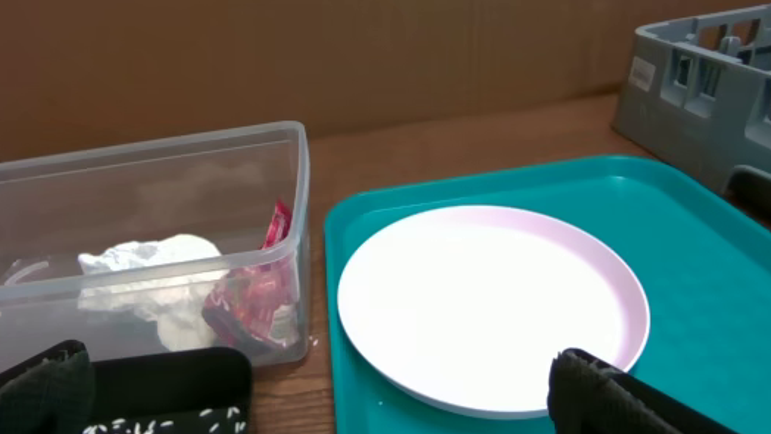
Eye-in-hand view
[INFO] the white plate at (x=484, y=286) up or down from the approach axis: down
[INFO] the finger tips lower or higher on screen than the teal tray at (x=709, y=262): lower
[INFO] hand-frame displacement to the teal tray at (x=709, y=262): 26.5 cm to the right, then 11.0 cm down, then 20.2 cm forward
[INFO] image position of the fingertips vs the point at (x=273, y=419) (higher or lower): higher
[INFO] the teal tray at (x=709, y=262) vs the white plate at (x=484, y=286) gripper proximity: the white plate
